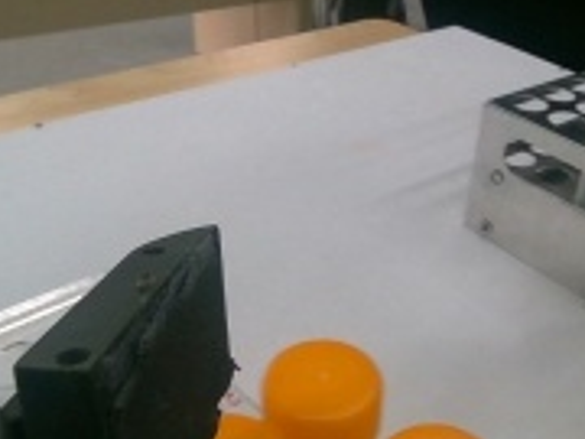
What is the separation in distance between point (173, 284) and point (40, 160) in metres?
0.375

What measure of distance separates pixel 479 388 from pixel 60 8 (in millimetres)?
1556

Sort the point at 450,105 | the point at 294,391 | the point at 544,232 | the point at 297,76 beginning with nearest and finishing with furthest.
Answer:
1. the point at 294,391
2. the point at 544,232
3. the point at 450,105
4. the point at 297,76

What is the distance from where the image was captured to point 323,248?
1.189ft

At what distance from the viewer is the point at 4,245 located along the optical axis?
14.31 inches

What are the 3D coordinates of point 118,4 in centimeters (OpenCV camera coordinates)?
(-38.1, -48.0, 169.4)

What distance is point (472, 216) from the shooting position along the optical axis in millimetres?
373

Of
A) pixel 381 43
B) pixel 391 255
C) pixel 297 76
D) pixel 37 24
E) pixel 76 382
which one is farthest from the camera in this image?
pixel 37 24

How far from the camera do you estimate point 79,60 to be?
2303 millimetres

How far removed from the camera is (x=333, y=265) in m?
0.351

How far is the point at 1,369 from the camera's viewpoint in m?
0.196

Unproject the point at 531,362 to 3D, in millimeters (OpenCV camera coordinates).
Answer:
(103, 62, 291)

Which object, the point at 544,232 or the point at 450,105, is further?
the point at 450,105

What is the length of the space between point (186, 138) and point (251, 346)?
198 millimetres

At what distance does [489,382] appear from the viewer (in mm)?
281

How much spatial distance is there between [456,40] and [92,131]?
344 mm

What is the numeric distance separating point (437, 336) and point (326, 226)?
0.099 metres

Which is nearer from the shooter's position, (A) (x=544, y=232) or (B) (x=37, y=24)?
(A) (x=544, y=232)

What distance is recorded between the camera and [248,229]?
377 millimetres

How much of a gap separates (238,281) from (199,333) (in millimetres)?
253

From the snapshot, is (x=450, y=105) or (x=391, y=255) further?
(x=450, y=105)

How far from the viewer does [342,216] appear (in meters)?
0.388

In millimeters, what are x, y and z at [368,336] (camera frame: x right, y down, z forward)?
(34, 51, 306)
